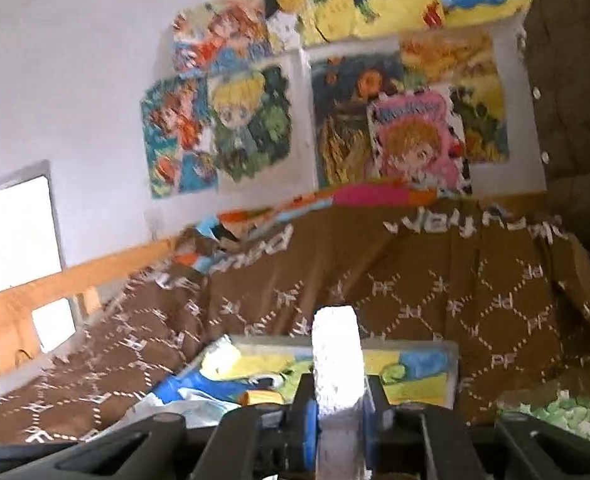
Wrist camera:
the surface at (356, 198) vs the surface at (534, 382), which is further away surface at (356, 198)
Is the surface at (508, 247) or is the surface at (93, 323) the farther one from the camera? surface at (93, 323)
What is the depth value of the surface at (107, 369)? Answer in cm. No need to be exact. 59
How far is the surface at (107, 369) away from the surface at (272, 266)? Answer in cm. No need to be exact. 35
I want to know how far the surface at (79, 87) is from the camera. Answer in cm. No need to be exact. 153
